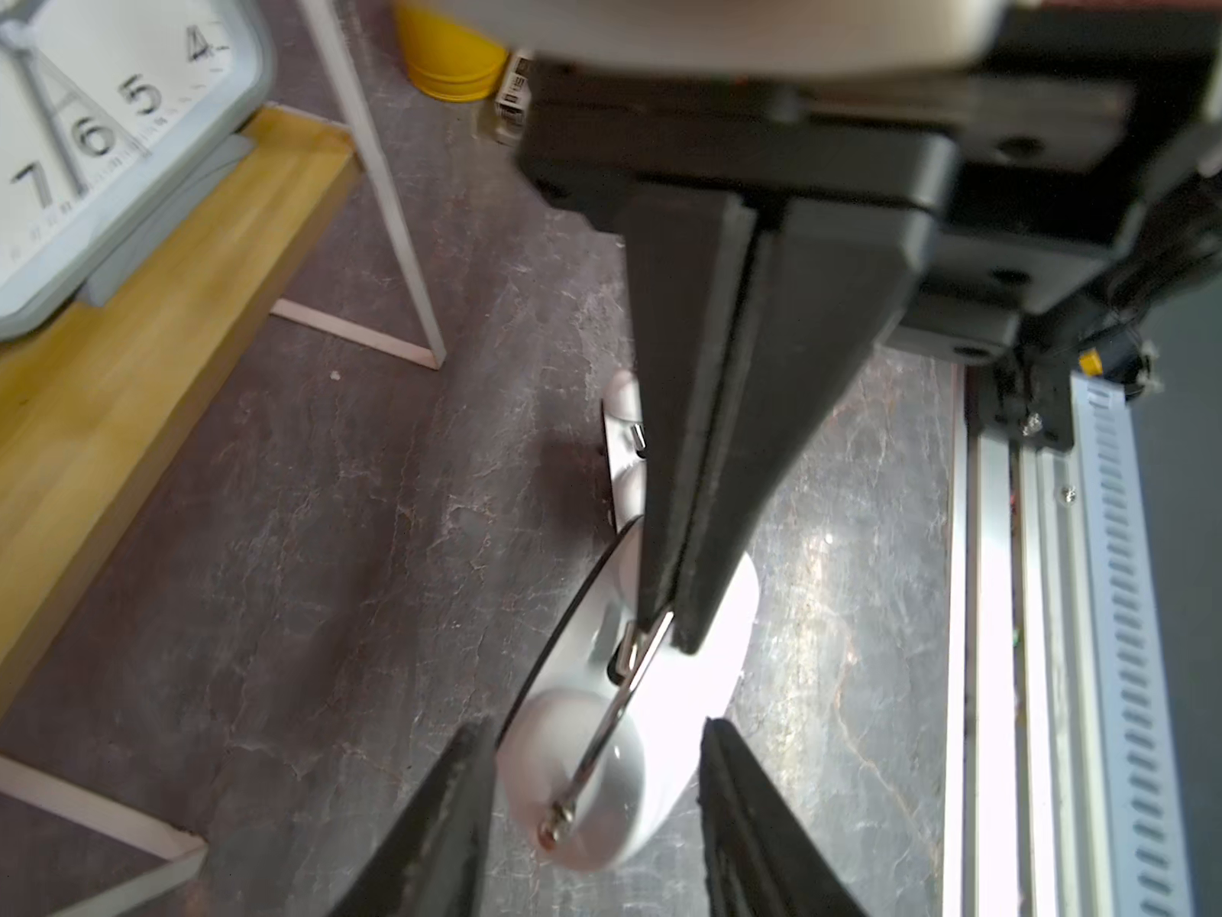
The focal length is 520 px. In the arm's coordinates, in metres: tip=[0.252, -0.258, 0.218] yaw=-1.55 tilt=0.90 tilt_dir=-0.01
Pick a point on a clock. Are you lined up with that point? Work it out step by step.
Clock: pixel (48, 112)
Spot straight below the gripper: (592, 740)
Gap right in the picture: about -0.171 m
Gap up in the picture: about 0.164 m
Picture right, in the arm's axes = (cos(yaw), sin(yaw)) = (cos(-1.55), sin(-1.55)) = (0.021, -1.000)
Picture up, in the arm's axes = (-sin(yaw), cos(yaw)) = (1.000, 0.021)
Move = gap right * picture right + gap up * picture up = -0.171 * (0.021, -1.000) + 0.164 * (1.000, 0.021) = (0.160, 0.174) m
Target = tip + move = (0.252, -0.258) + (0.160, 0.174) = (0.412, -0.084) m
Distance to move = sqrt(0.160^2 + 0.174^2) = 0.236 m
Lined up (within 0.02 m)? 0.236 >= 0.02, so no
